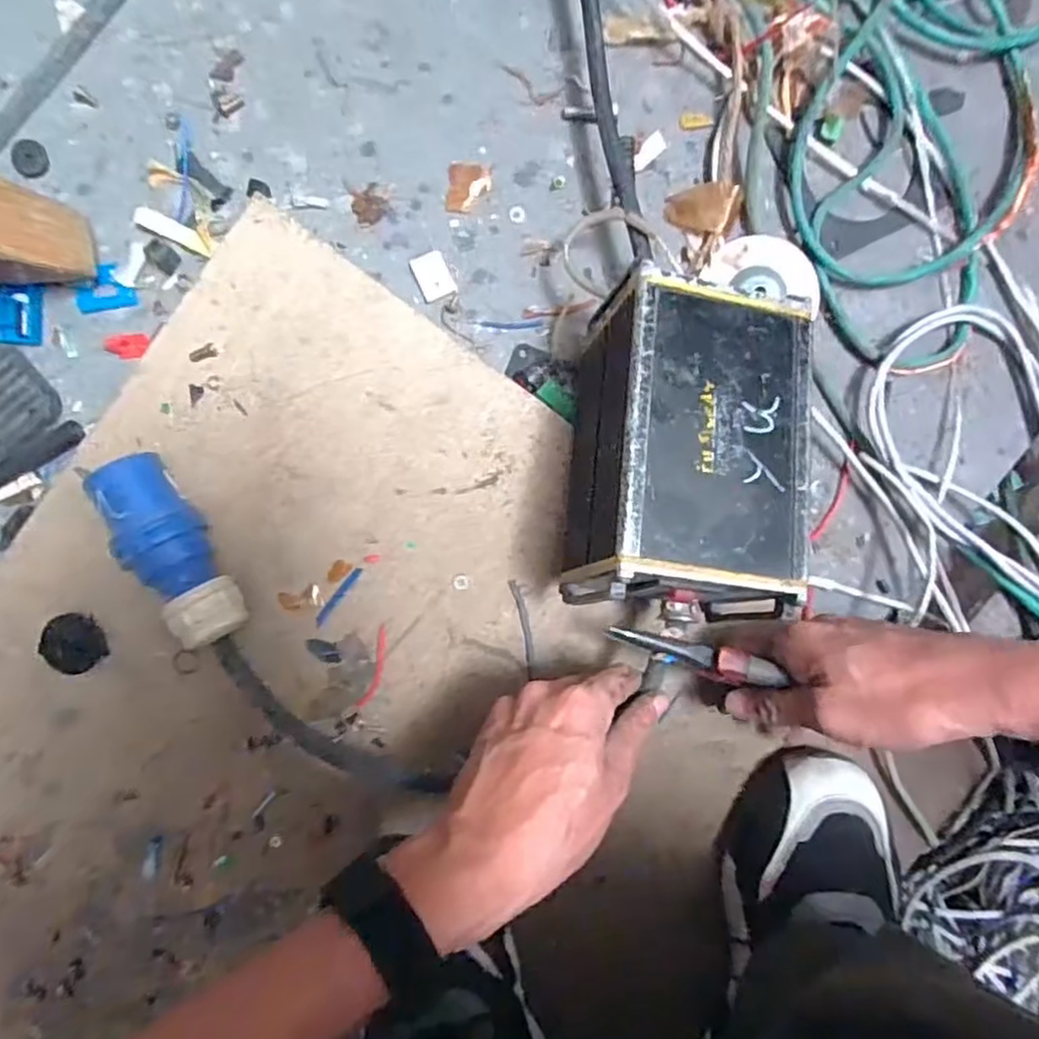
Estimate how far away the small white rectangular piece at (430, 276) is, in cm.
42.9
